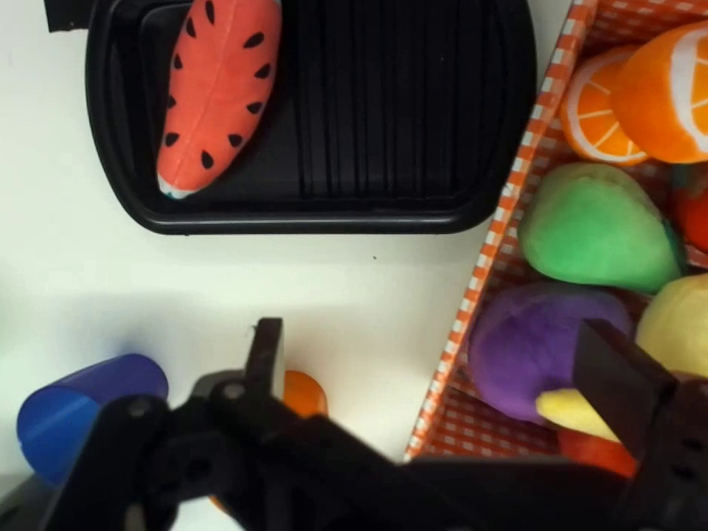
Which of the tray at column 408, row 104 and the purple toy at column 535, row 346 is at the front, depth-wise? The purple toy.
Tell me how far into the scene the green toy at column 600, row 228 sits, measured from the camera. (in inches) About 10.0 in.
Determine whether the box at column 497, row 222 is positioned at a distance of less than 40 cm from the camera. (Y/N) Y.
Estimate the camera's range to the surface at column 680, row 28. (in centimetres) About 22.2 cm.
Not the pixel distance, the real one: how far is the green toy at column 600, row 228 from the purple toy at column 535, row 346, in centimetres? About 6.5 cm.
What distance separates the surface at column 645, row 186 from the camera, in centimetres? About 30.1 cm.
